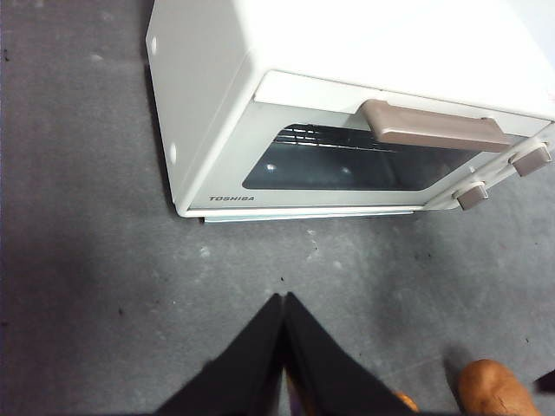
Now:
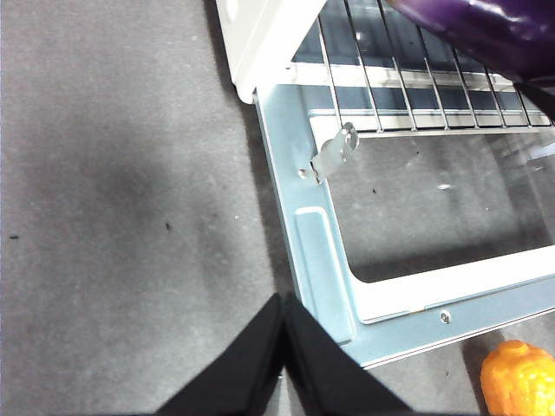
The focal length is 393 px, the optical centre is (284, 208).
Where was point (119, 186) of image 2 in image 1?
[84, 282]
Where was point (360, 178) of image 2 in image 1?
[271, 270]
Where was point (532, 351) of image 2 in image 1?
hidden
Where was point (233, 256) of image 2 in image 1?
[170, 333]
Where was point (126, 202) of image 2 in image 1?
[89, 294]
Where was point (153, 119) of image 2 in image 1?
[113, 230]
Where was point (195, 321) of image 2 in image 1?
[138, 385]
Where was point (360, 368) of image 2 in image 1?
on the gripper
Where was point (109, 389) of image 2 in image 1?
out of view
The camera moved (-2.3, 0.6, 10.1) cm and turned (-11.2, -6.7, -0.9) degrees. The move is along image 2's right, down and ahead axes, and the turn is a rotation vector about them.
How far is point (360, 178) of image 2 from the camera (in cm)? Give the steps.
Same point in image 1: (271, 270)
Lens distortion: small
Corrected for the turn = (271, 270) rotated by (11.2, 6.7, 0.9) degrees = (317, 193)
Shift in x = 317 - 360 = -43 px
Pixels from centre = 317 - 284 = 33 px
Depth = (focal length * move right - pixels from centre * move ahead) / shift = (393 * (-2.3) - 33 * 10.1) / (-43) = (-903.9 - 333.3) / (-43) = -1237.2 / (-43) = 28.8 cm
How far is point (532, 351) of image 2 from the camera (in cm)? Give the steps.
Same point in image 1: hidden, so can't triangulate
Depth: about 24.8 cm
